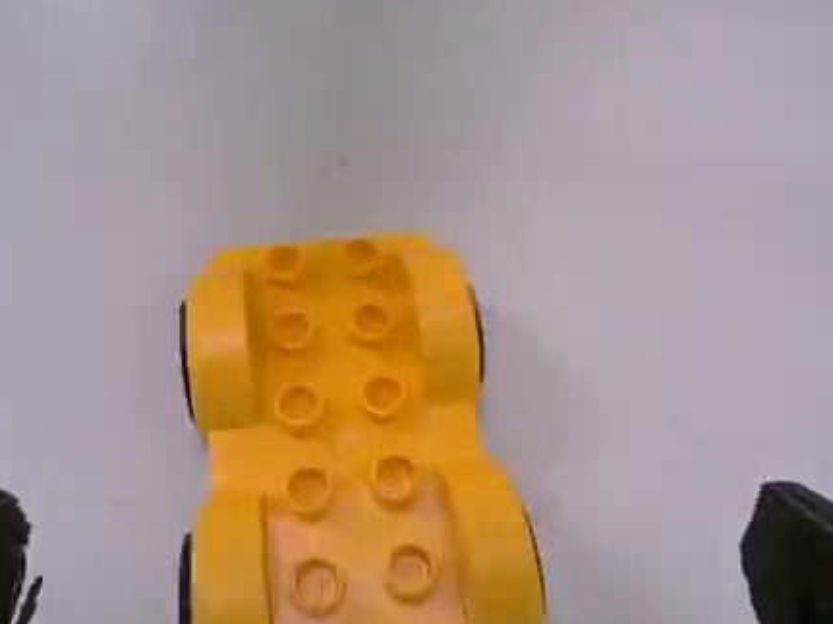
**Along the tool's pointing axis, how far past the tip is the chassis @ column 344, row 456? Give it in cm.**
4.0

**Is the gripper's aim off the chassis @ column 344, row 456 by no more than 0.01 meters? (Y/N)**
N

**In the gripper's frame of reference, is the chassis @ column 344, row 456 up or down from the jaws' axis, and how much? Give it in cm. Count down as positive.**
2.3

